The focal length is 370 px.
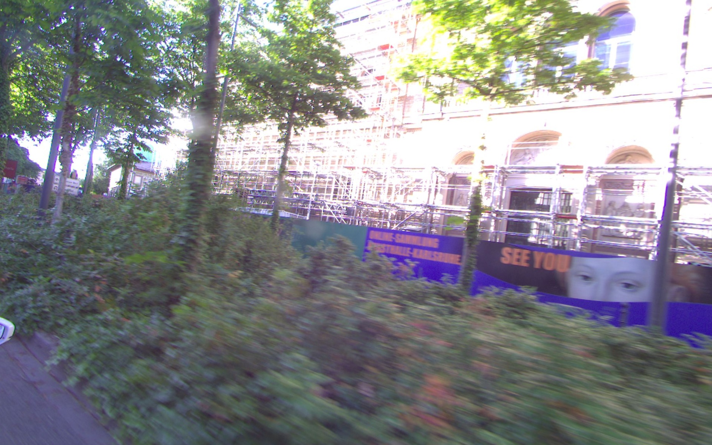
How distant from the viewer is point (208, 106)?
3.81m

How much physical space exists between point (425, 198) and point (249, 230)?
44.4 feet

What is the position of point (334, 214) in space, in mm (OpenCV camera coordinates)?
(-1719, -1306, 27608)

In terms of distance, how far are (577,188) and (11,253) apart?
66.2 feet

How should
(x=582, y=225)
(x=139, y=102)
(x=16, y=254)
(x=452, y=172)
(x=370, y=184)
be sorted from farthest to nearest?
(x=370, y=184), (x=452, y=172), (x=582, y=225), (x=139, y=102), (x=16, y=254)

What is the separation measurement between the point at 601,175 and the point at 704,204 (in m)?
3.64

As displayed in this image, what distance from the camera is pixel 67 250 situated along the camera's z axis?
519 cm

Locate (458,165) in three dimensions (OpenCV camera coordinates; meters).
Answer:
(5.91, -3.78, 21.53)

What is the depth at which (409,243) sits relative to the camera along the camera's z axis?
384 inches

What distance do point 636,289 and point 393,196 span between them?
14278mm

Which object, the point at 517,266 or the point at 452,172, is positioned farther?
the point at 452,172

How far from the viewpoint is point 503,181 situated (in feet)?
65.0

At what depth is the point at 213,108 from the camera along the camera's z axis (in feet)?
12.6

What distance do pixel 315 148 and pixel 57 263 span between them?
78.1 feet

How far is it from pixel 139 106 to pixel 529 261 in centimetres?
911

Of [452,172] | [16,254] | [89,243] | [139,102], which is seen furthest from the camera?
[452,172]

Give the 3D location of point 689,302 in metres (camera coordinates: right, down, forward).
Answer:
(5.83, 1.19, 6.42)

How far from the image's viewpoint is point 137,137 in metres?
18.9

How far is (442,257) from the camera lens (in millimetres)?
9188

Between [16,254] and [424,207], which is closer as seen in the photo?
[16,254]

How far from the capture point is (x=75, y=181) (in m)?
25.9

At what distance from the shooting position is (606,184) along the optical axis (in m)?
17.1

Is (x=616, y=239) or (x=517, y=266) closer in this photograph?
(x=517, y=266)
